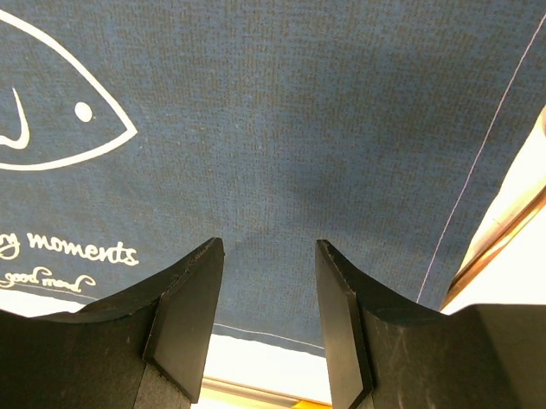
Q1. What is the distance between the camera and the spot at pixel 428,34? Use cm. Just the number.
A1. 13.7

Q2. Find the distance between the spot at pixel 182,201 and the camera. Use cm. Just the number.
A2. 21.8

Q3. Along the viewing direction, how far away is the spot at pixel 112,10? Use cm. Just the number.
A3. 15.8

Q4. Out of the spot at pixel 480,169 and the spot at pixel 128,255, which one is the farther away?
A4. spot at pixel 128,255

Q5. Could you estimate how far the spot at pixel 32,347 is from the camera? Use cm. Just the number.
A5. 4.2

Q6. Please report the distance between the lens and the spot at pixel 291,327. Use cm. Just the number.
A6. 27.0

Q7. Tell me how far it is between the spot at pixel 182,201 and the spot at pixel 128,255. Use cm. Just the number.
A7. 7.8

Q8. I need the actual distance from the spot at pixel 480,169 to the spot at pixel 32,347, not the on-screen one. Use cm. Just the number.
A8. 18.4

